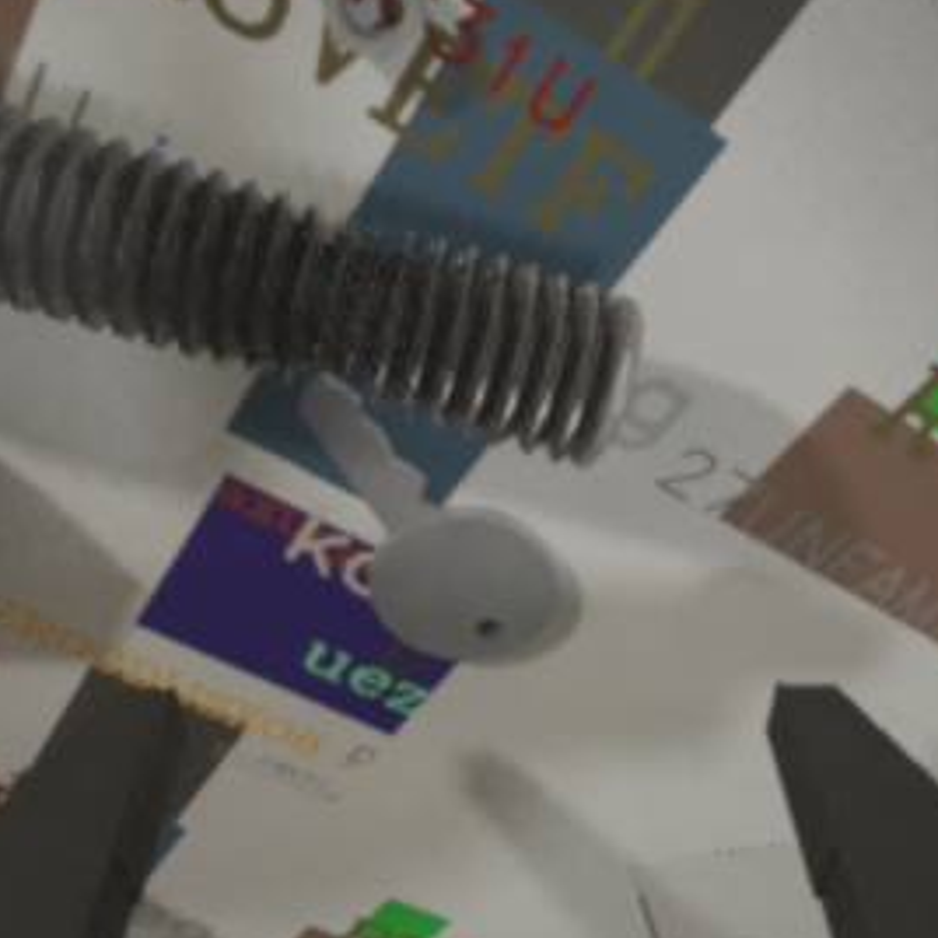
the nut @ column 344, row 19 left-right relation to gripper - Left.
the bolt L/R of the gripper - Left.
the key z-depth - 15cm.
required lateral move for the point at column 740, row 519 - Right.
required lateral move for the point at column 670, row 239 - Right.
